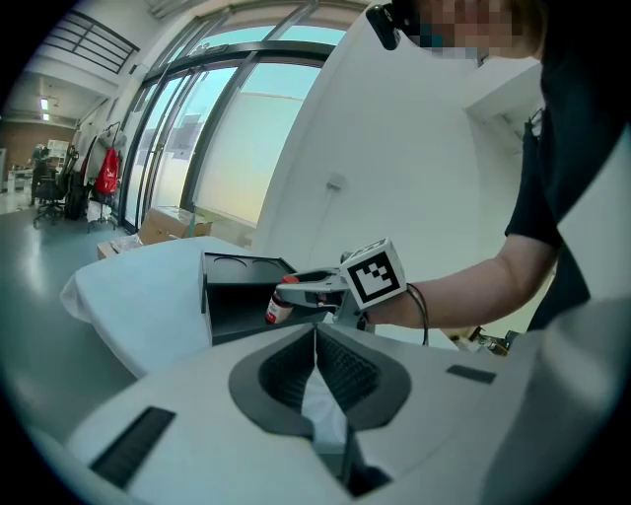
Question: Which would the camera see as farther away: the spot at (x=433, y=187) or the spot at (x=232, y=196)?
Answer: the spot at (x=232, y=196)

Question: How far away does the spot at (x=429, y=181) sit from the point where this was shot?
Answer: 78.8 cm

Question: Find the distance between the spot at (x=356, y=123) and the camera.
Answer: 74.7 cm

